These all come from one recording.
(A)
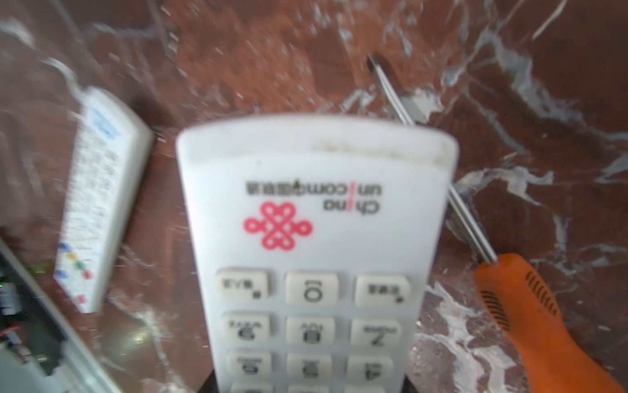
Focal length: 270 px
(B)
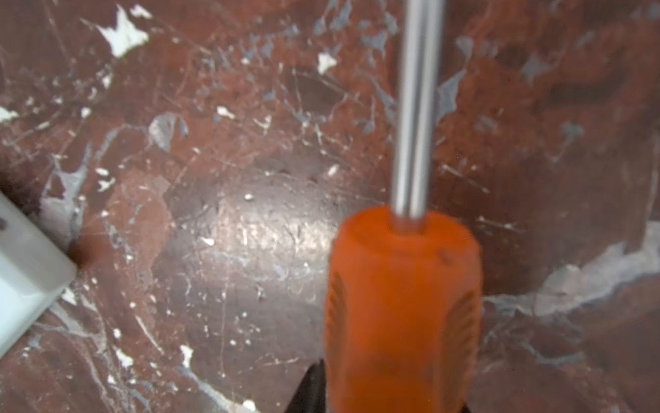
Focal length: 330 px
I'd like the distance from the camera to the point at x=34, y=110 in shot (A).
around 0.25 metres
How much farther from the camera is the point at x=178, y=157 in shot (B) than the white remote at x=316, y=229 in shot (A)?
0.05 metres
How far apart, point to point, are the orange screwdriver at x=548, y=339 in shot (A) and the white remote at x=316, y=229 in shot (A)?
around 0.11 metres
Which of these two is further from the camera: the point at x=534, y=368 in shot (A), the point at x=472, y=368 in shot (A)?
the point at x=472, y=368 in shot (A)
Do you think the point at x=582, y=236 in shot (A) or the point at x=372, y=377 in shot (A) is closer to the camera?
the point at x=372, y=377 in shot (A)
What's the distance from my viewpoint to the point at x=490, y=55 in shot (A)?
around 0.12 metres
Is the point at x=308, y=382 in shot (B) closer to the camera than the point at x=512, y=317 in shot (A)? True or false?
true
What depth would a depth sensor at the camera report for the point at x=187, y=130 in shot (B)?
around 0.09 metres
